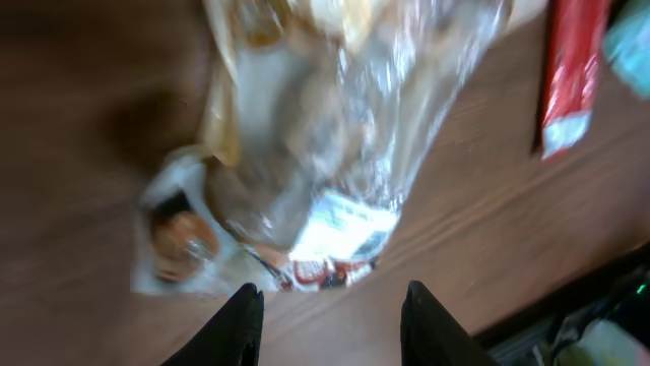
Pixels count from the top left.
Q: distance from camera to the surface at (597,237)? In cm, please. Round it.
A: Approximately 34 cm.
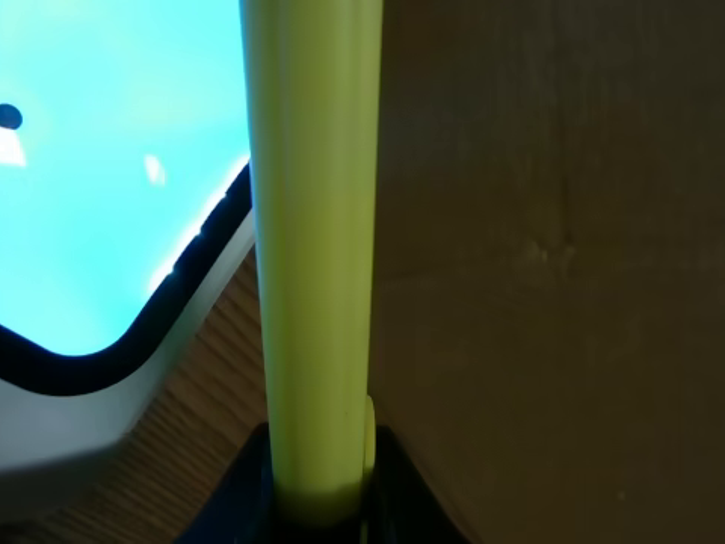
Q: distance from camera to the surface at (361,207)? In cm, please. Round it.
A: Approximately 6 cm.
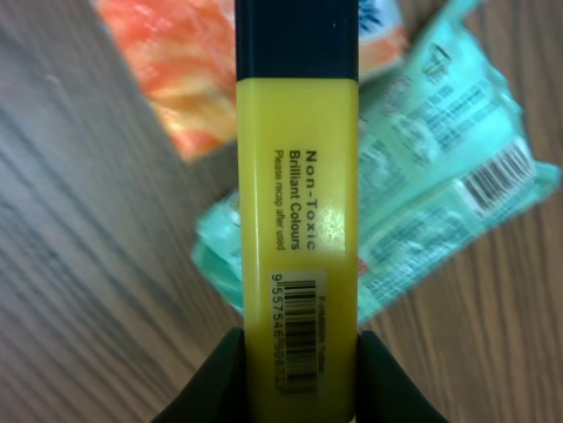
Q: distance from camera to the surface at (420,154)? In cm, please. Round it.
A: Approximately 12 cm.
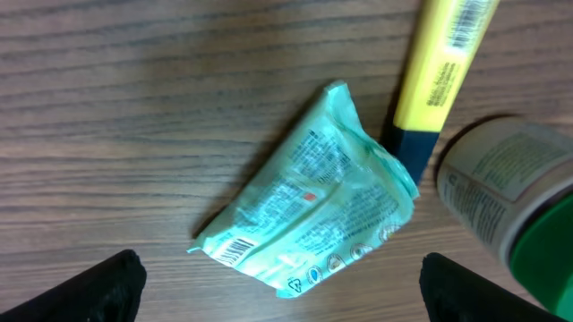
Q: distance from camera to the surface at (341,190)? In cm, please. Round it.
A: Approximately 14 cm.
